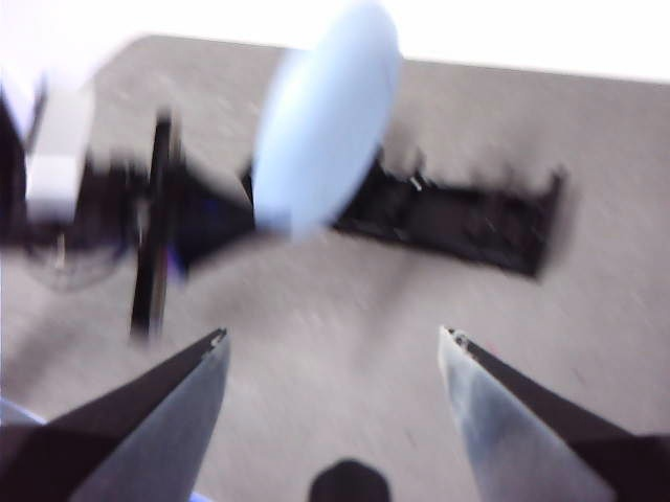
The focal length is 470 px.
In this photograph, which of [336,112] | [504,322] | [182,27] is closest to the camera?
[336,112]

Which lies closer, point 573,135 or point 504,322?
point 504,322

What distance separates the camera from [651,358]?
49.1 cm

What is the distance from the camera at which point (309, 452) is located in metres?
0.486

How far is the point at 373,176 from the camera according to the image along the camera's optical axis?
665 millimetres

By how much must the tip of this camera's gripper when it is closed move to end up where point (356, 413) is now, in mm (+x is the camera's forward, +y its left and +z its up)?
(378, -13, -145)

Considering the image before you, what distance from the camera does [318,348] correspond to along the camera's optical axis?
55.1cm

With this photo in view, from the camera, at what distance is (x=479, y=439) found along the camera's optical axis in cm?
10.8

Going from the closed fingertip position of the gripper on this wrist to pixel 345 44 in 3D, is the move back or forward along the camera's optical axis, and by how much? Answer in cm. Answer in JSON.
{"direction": "forward", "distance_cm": 22.7}

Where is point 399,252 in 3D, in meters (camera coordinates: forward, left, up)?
(0.615, -0.073, -0.004)

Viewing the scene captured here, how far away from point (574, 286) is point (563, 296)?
20mm

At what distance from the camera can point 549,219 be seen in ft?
1.702

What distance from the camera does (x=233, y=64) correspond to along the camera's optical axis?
93.4cm

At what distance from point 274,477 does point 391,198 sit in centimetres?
37.5

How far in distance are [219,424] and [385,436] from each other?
182 millimetres

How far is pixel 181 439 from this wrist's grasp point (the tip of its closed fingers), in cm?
4.4

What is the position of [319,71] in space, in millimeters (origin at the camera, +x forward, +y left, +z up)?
(342, 17, 129)

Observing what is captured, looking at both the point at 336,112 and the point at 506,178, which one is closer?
the point at 336,112

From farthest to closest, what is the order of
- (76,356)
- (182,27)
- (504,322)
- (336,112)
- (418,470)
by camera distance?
(182,27)
(76,356)
(504,322)
(418,470)
(336,112)

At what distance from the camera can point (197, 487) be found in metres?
0.482

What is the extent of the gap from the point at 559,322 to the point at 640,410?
0.112 metres

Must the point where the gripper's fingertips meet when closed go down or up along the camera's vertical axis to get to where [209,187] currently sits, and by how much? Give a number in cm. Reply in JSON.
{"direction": "up", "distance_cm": 8.0}

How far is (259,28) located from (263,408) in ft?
2.497

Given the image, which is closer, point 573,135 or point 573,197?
point 573,197

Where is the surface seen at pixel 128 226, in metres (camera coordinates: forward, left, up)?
(0.367, 0.167, 0.018)

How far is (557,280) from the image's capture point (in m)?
0.558

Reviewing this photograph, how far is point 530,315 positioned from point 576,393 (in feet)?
0.310
